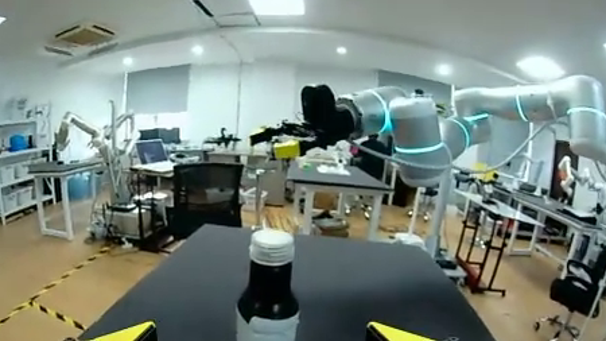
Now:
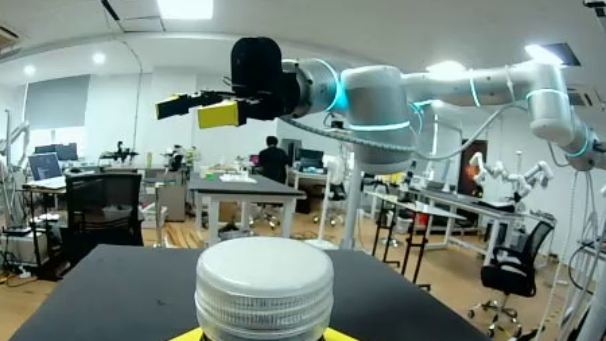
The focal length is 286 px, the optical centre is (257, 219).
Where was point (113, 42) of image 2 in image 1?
[210, 36]
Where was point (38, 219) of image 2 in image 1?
[143, 197]
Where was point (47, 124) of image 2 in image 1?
[149, 110]
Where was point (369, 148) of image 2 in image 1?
[408, 168]
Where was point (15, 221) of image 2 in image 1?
[121, 198]
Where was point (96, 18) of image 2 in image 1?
[190, 15]
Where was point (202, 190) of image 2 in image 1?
[298, 181]
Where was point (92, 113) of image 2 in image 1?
[194, 100]
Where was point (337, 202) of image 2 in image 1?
[432, 198]
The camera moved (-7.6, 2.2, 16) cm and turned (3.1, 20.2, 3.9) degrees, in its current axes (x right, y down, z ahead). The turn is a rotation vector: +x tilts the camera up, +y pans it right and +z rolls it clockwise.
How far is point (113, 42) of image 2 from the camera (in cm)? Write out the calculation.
Match in image 1: (210, 36)
Lens distortion: too large to triangulate
Depth ≈ 254.5 cm
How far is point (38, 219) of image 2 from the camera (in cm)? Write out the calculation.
Match in image 1: (143, 197)
Lens distortion: too large to triangulate
Depth ≈ 182.8 cm
